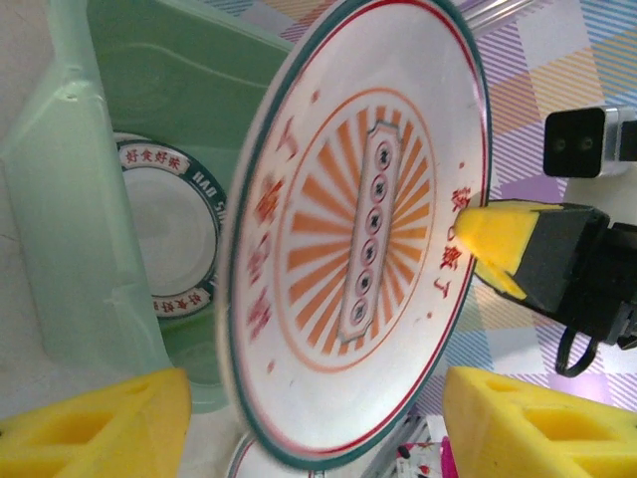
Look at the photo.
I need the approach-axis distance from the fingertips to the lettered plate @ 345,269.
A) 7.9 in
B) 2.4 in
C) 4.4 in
B)
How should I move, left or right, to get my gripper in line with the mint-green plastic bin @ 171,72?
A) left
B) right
A)
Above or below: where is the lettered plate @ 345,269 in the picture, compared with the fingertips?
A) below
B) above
B)
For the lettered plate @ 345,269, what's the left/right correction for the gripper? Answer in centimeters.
1.2 cm to the right
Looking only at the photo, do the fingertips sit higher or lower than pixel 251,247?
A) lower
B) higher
A)
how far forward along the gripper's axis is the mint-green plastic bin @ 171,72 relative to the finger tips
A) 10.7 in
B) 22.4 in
A)
